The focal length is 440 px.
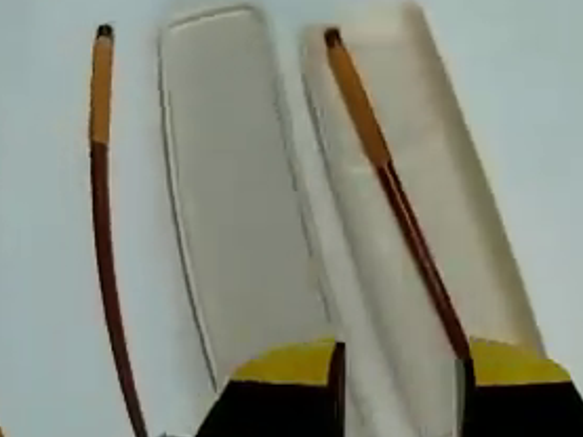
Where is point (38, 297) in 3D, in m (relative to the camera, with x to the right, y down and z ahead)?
(-0.118, 0.040, 0.180)

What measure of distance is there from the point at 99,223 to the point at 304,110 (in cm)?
10.2

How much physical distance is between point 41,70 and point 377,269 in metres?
0.195

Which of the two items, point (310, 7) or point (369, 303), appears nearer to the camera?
point (369, 303)

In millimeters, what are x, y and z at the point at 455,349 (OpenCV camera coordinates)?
(58, 50, 152)

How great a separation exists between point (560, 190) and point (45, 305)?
0.234 metres

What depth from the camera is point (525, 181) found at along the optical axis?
16.7cm

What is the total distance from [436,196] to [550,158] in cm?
5.8

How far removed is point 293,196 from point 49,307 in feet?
0.407

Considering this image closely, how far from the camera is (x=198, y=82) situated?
7.40 inches

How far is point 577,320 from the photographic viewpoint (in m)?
0.154

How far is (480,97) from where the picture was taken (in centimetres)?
17.5

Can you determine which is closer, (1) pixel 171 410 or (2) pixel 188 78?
(1) pixel 171 410

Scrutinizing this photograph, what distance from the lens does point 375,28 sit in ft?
0.598

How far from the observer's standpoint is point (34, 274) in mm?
182

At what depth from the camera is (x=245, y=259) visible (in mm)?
173

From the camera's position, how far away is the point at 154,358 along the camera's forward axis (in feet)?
0.560

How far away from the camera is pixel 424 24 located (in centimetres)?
18.1

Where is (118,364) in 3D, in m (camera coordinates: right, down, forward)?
(-0.075, 0.063, 0.172)

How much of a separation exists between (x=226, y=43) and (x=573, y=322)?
0.195m
